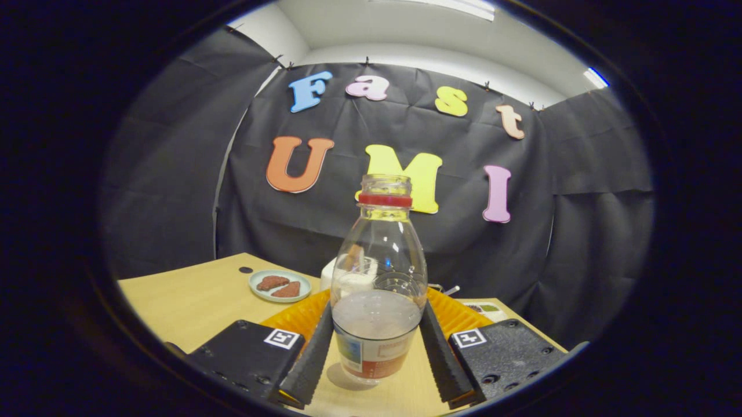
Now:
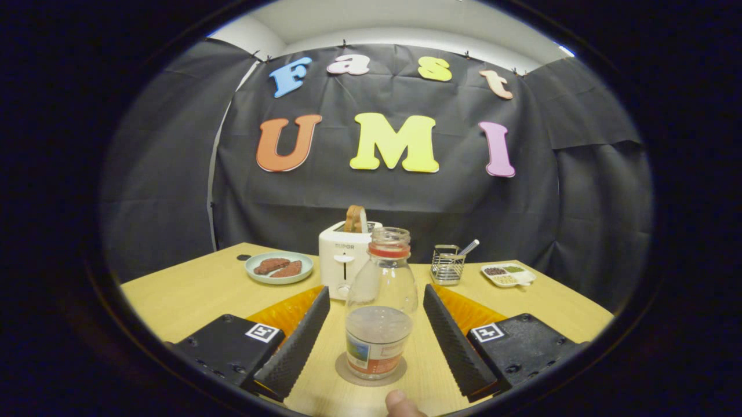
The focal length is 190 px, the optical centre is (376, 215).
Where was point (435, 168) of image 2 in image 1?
[434, 209]
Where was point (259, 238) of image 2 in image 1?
[261, 253]
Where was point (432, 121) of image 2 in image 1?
[439, 161]
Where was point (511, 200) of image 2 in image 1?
[502, 243]
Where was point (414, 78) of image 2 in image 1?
[429, 110]
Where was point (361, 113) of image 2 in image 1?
[372, 144]
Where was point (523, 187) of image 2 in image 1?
[515, 231]
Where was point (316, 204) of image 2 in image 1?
[319, 230]
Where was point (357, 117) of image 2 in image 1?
[368, 148]
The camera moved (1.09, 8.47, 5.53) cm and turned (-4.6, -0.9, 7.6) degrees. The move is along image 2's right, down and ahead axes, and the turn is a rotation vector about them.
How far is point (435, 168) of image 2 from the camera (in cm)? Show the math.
In image 1: (434, 209)
Lens distortion: too large to triangulate
Estimated depth ≈ 68.0 cm
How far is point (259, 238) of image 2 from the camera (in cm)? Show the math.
In image 1: (261, 253)
Lens distortion: too large to triangulate
Estimated depth ≈ 74.5 cm
